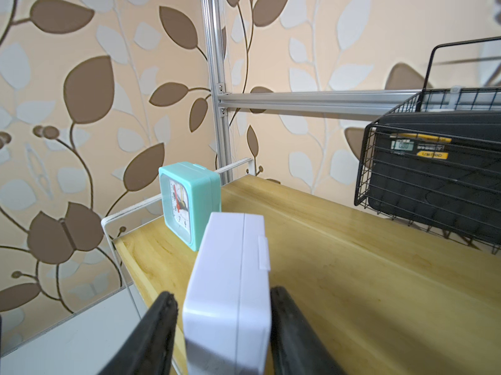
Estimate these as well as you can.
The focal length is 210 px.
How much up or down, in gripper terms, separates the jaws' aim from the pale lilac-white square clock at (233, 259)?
2 centimetres up in the tool frame.
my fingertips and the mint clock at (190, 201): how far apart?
I'd put it at 8 centimetres.
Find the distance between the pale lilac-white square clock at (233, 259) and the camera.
9 centimetres from the camera.
